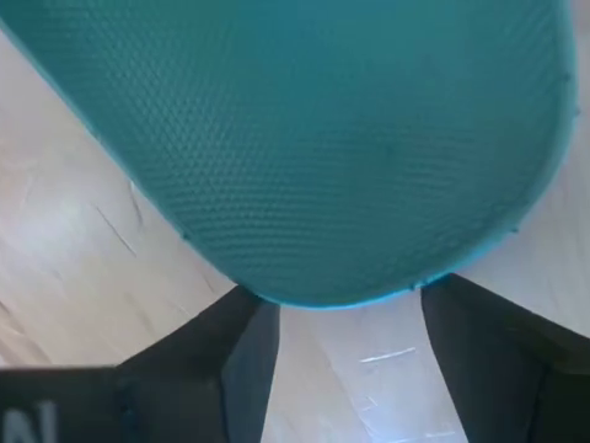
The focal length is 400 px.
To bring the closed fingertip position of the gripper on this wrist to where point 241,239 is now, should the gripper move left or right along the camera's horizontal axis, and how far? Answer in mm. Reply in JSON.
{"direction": "left", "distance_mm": 30}

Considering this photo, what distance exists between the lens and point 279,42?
0.088m

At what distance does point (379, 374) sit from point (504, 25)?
0.099 metres

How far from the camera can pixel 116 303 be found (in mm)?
127

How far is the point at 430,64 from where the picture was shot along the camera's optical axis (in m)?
0.085

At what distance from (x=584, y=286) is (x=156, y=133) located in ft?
0.378

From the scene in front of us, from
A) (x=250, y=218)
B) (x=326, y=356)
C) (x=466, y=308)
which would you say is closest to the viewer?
(x=466, y=308)

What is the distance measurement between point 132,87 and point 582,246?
117mm

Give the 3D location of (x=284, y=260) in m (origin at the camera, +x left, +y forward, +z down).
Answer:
(0.003, 0.103, 0.010)

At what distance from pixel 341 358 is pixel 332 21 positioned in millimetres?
93

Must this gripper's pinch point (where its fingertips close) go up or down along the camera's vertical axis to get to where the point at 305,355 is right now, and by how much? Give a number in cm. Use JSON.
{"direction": "down", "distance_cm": 2.3}

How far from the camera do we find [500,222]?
9.3cm

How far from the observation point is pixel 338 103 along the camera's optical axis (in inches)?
3.57

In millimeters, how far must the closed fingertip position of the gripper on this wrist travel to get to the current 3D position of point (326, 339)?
22

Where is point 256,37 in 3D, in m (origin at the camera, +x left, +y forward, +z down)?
(0.008, 0.089, -0.041)

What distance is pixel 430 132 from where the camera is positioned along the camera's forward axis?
0.089m

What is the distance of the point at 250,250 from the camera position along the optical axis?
0.104m

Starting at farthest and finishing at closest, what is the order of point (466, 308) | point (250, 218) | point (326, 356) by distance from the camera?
1. point (326, 356)
2. point (250, 218)
3. point (466, 308)

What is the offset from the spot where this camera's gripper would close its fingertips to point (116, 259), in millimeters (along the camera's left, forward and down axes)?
(70, 12, -8)

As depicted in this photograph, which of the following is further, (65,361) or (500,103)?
(65,361)

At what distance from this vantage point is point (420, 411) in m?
0.124

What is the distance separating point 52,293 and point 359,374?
100mm

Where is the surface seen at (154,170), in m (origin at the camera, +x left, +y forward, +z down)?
(0.035, 0.103, -0.013)

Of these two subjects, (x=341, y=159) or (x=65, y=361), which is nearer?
(x=341, y=159)

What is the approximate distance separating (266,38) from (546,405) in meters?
0.087

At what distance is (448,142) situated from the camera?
0.293 ft
